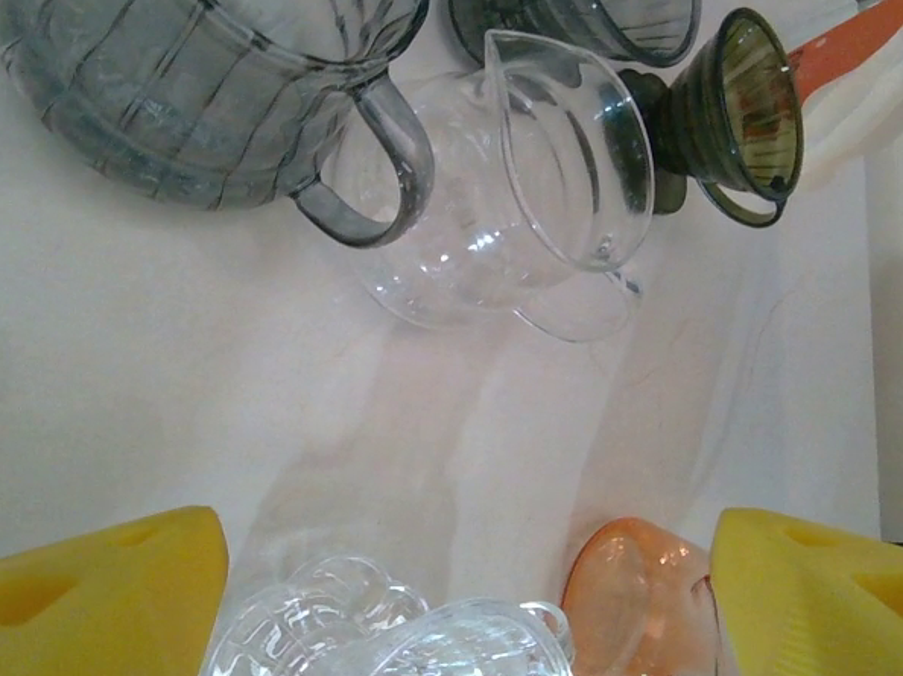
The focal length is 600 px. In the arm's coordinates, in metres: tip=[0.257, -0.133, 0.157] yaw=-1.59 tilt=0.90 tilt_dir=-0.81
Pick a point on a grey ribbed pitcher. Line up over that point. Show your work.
Grey ribbed pitcher: at (204, 73)
Spot straight below the gripper: (187, 465)
Gap right in the picture: about -0.024 m, after correcting for the viewing angle (in raw pixels, the point is right of the landing spot)
Gap up in the picture: about 0.100 m
Picture right, in the arm's axes = (cos(yaw), sin(yaw)) = (cos(-1.59), sin(-1.59)) = (-0.019, -1.000)
Picture up, in the arm's axes = (-sin(yaw), cos(yaw)) = (1.000, -0.019)
Move = gap right * picture right + gap up * picture up = -0.024 * (-0.019, -1.000) + 0.100 * (1.000, -0.019) = (0.100, 0.022) m
Target = tip + move = (0.257, -0.133) + (0.100, 0.022) = (0.357, -0.111) m
Length of the move = sqrt(0.100^2 + 0.022^2) = 0.102 m
Lined up already (within 0.02 m)? 0.102 >= 0.02, so no
